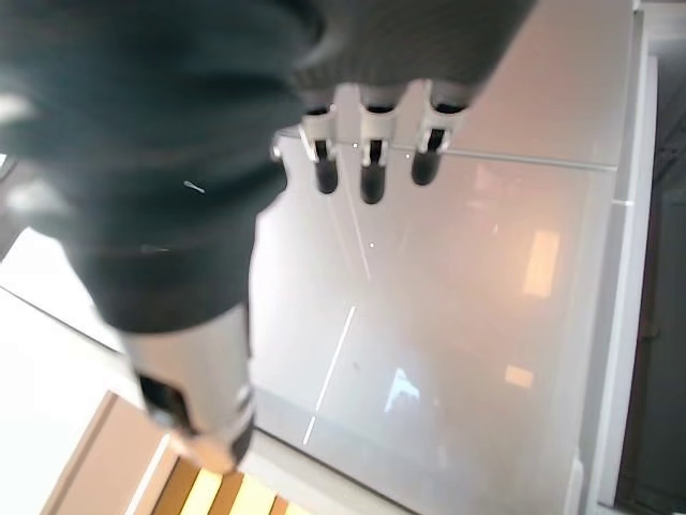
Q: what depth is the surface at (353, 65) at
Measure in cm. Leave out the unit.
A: 6.5
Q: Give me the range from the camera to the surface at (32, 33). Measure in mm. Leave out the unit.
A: 36
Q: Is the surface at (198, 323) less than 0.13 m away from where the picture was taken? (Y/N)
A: Y
